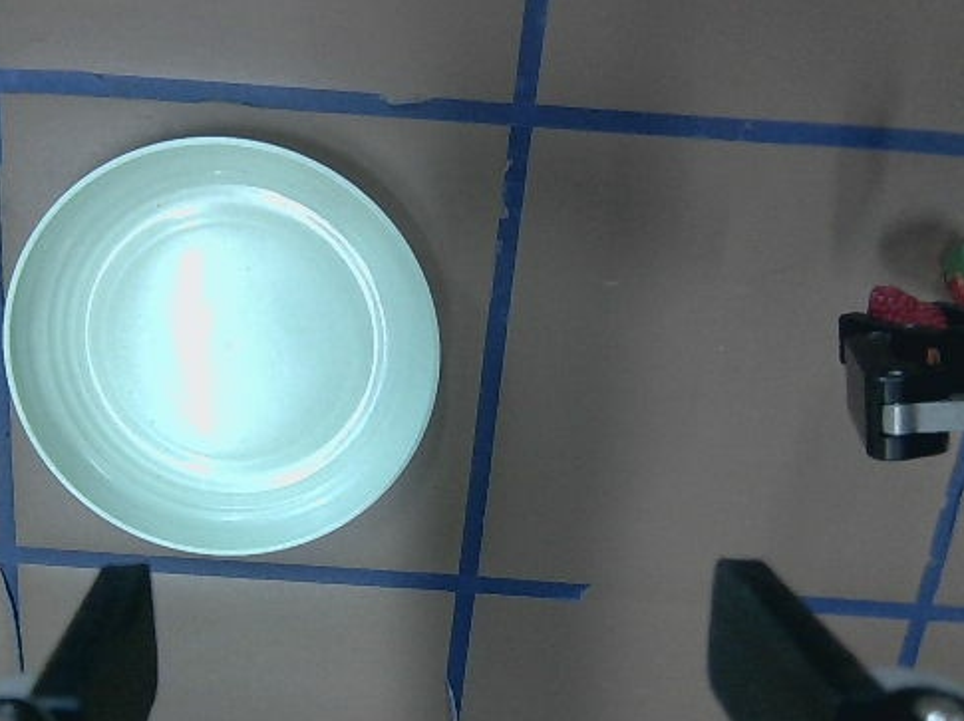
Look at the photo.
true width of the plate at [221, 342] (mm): 196
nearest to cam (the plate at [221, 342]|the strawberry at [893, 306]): strawberry
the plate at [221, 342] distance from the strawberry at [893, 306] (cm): 28
